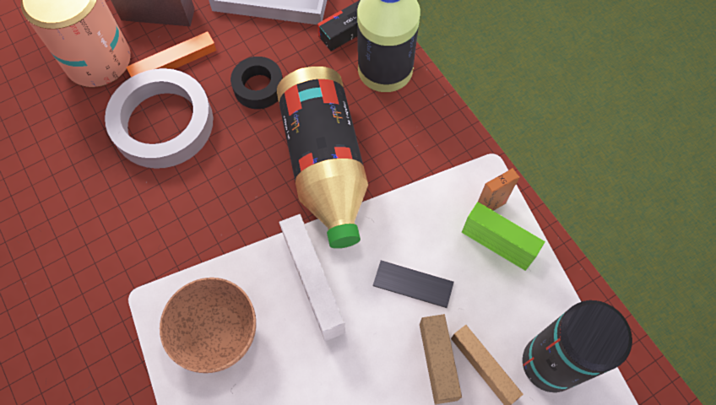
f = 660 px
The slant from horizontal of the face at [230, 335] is 0 degrees.
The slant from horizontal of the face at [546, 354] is 90 degrees.
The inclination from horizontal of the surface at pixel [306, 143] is 28 degrees.
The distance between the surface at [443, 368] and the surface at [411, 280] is 9 centimetres.
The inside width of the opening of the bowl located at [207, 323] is 8 centimetres.
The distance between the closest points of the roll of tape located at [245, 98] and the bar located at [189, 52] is 4 centimetres.
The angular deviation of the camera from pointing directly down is 23 degrees.
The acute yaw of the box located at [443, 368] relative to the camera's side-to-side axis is 81 degrees.
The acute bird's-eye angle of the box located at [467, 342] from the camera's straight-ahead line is 36 degrees.
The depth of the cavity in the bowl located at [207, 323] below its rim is 4 centimetres.
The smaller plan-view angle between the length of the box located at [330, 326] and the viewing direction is 22 degrees.
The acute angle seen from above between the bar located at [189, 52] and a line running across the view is 29 degrees.
